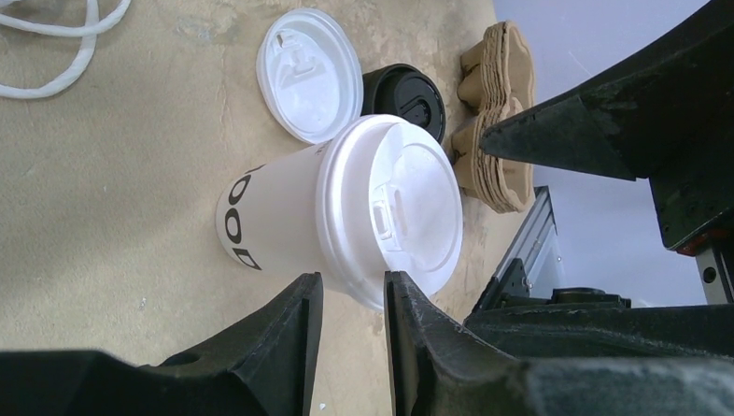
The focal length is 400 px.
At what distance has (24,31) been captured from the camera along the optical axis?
167 mm

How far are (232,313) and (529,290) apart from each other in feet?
1.643

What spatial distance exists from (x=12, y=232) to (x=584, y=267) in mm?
806

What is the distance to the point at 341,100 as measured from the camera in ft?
1.032

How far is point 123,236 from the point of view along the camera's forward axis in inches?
7.80

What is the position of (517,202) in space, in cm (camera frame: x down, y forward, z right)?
(-0.6, 42.6, 16.2)

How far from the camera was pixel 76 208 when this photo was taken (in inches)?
7.23

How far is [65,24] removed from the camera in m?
0.184

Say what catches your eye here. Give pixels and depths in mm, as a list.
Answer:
- brown cup carrier (490, 171): 395 mm
- black lid (406, 95): 321 mm

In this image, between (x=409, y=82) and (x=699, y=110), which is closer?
(x=699, y=110)

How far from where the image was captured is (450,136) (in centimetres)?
45.9

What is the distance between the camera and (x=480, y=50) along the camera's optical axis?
46.0cm

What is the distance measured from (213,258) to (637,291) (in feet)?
2.467

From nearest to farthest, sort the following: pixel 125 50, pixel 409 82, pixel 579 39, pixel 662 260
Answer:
pixel 125 50, pixel 409 82, pixel 579 39, pixel 662 260

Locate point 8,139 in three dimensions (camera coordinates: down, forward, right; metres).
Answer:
(-0.028, 0.167, -0.148)

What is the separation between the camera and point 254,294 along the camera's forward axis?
25.2cm

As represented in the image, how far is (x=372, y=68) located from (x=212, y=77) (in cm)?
15.8

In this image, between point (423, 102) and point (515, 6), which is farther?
point (515, 6)
